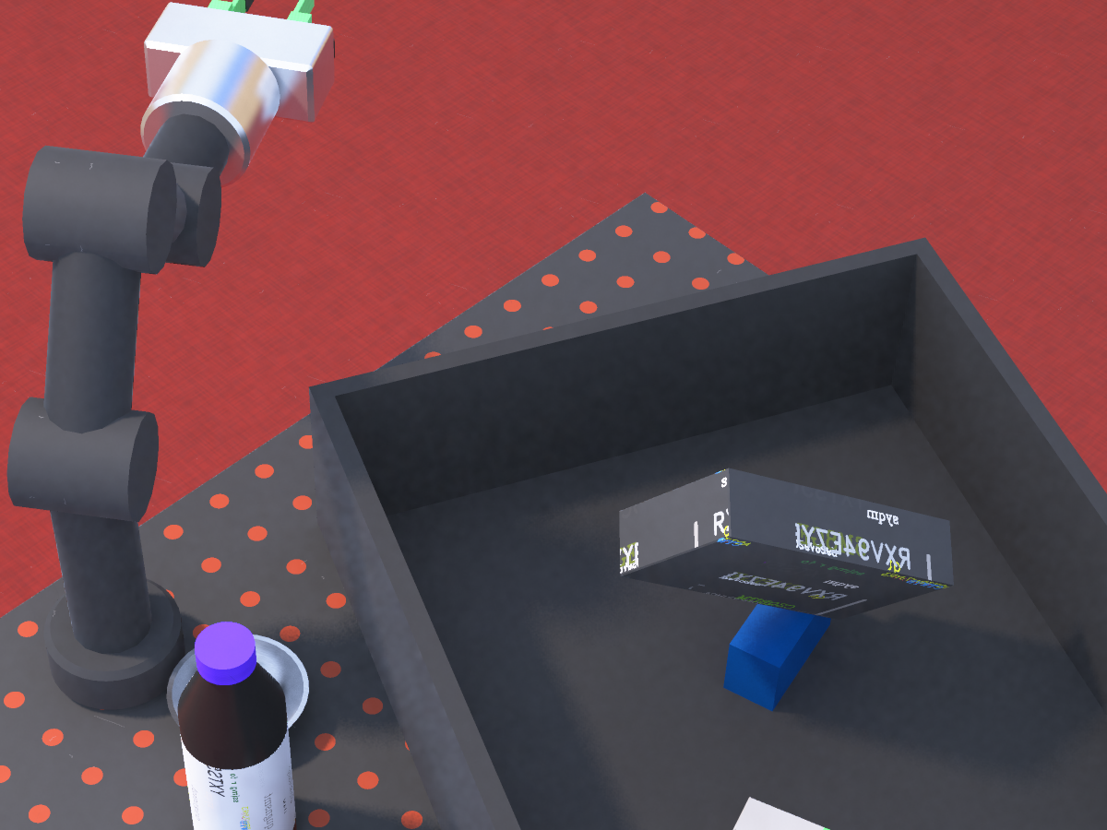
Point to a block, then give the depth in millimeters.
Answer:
(770, 652), 1334 millimeters

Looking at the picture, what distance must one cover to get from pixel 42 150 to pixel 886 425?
58.6cm

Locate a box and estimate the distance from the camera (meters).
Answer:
[784, 546], 1.225 meters

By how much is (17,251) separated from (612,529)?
1.72m

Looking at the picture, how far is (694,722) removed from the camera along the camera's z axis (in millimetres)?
1350

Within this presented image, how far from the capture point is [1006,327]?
2.94 meters

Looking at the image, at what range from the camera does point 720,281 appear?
160.8cm

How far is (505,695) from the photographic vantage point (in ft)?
4.46

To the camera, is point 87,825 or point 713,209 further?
point 713,209

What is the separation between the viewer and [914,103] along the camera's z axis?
10.633ft

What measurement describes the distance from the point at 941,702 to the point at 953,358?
0.22 m

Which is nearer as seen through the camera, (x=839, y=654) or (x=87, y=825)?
(x=87, y=825)

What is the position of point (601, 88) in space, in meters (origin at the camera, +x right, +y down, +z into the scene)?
(0.066, -0.450, 3.241)

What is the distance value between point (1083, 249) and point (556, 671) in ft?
6.06

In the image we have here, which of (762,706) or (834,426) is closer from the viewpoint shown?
(762,706)

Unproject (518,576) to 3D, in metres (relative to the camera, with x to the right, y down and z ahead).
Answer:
(-0.021, 0.098, 1.419)

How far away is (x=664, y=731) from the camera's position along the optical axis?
1344 millimetres

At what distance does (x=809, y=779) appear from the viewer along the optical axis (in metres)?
1.32

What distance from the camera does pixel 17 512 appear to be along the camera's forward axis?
2.68m
